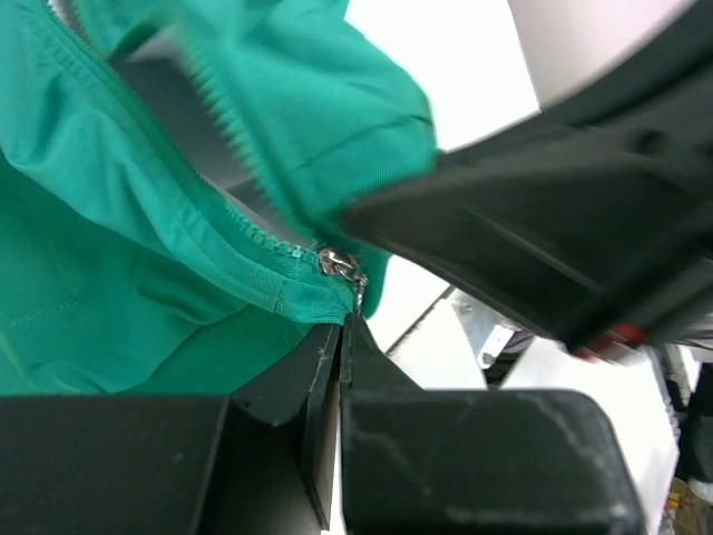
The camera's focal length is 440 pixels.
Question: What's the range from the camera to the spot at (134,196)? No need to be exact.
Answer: about 7 inches

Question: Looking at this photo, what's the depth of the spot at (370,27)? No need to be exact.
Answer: about 15 inches

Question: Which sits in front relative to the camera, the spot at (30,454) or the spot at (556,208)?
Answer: the spot at (30,454)

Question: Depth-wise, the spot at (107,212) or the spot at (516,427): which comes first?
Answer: the spot at (516,427)

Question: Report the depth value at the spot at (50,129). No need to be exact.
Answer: about 7 inches

